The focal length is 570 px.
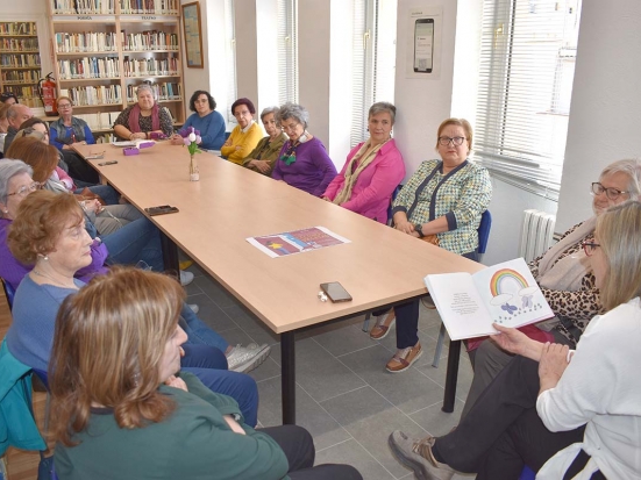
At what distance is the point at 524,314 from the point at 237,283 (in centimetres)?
112

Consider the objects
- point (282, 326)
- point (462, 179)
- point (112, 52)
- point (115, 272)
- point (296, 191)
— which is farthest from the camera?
point (112, 52)

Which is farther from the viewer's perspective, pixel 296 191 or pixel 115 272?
pixel 296 191

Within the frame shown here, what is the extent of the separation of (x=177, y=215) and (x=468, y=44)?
7.25 feet

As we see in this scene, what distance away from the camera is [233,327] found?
144 inches

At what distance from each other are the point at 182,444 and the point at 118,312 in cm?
29

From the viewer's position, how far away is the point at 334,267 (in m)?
2.53

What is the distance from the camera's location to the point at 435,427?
2.67 metres

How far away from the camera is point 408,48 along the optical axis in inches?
164

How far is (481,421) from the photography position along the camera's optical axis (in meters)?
1.93

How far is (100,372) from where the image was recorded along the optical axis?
1.10 m

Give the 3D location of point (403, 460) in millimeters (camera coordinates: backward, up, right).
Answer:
(-2264, -869, 324)

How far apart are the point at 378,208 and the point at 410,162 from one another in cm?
51

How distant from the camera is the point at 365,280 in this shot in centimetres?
239

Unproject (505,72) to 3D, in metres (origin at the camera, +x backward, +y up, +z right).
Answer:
(-3.76, 1.09, 1.20)

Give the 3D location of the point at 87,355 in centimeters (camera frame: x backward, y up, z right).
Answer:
(-111, -23, -45)

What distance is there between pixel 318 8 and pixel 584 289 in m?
3.80

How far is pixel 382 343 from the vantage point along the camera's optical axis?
11.2 ft

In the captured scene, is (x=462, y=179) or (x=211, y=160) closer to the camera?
(x=462, y=179)

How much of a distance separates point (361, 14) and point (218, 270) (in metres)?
3.53

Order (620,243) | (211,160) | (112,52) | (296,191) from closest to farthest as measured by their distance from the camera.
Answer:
(620,243) → (296,191) → (211,160) → (112,52)

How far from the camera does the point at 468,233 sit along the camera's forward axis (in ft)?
10.9

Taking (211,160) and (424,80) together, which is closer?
(424,80)
